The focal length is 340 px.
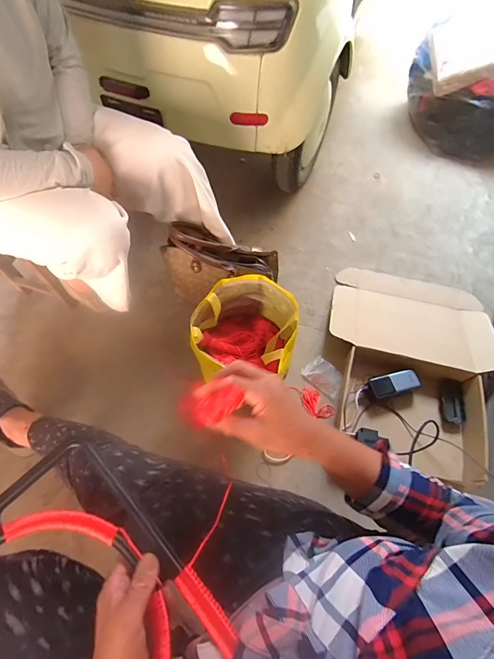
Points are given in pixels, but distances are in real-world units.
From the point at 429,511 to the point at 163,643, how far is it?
12.42 inches

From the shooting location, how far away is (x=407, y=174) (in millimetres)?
1256

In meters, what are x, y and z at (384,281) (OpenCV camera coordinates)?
(0.428, -0.149, 1.050)

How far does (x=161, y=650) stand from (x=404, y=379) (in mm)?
742

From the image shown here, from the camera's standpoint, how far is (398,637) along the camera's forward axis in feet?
0.758

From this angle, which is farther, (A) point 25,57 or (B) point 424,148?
(B) point 424,148

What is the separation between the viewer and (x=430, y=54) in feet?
4.106

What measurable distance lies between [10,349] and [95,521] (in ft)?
2.489

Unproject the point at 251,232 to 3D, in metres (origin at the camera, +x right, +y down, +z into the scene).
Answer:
(0.015, -0.341, 1.184)

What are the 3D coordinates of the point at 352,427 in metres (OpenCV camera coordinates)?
(0.270, 0.249, 0.856)

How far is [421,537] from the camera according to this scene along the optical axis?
380 millimetres

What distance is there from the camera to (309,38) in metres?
0.833

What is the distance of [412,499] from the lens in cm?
38.3

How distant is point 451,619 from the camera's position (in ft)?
0.739

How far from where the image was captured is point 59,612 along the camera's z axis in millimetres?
389

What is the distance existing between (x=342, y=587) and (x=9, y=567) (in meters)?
0.386

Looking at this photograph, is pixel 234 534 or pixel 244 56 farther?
pixel 244 56

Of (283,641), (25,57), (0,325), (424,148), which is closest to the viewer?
(283,641)

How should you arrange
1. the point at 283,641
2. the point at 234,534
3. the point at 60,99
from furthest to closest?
the point at 60,99
the point at 234,534
the point at 283,641

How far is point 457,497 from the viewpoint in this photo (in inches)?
15.28

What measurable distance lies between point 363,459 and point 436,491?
0.291 ft

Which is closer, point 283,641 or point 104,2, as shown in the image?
point 283,641

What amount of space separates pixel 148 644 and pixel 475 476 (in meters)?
0.727
